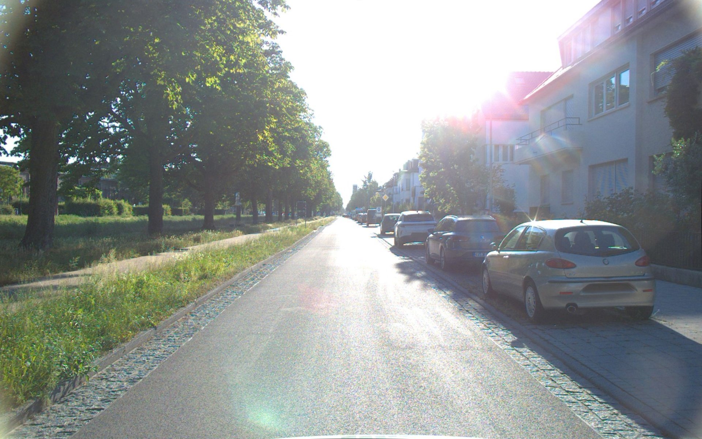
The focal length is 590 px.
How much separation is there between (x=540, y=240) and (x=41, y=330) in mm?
6354

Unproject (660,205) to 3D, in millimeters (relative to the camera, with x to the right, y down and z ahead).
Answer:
(7176, -248, 13942)

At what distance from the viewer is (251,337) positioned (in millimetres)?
6979

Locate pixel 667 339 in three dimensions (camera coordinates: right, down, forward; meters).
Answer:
(3.69, 1.39, 7.00)

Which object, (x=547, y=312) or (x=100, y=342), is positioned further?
(x=547, y=312)

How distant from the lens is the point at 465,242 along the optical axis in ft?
49.0

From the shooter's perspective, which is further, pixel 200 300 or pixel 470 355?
pixel 200 300

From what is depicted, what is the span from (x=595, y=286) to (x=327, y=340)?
3.70 m

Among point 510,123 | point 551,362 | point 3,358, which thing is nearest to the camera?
point 3,358

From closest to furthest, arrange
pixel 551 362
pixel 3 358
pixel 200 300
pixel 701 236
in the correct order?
pixel 3 358 → pixel 551 362 → pixel 200 300 → pixel 701 236

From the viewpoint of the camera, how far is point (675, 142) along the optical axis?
15.1 meters

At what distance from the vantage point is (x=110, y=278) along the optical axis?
9693mm

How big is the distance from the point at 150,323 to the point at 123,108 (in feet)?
65.6

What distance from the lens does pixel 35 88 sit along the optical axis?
14.6 meters

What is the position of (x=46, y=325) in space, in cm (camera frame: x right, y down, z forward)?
(-319, 107, 607)

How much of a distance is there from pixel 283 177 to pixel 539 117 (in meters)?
28.9

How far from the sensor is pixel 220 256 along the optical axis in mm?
15733

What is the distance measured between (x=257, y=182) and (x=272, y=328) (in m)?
44.4

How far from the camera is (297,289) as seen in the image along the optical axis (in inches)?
454

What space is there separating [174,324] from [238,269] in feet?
19.5

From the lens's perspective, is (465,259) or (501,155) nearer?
(465,259)

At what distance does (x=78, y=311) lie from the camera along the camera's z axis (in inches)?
274

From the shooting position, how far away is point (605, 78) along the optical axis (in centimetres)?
2223
